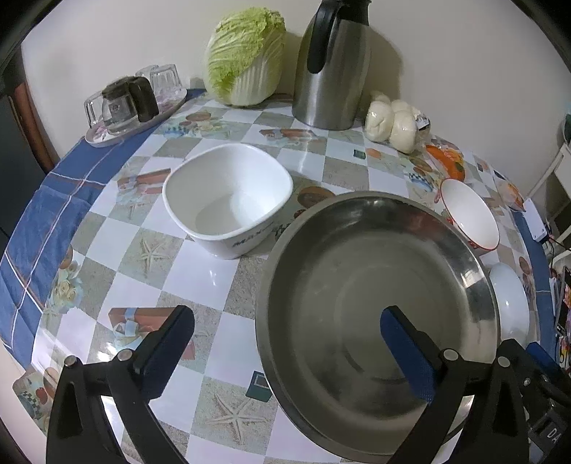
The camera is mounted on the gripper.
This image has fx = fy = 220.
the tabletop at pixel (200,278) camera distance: 8in
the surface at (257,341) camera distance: 5in
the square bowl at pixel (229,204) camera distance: 10in
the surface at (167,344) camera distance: 3in
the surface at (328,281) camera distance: 7in
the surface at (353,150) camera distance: 13in
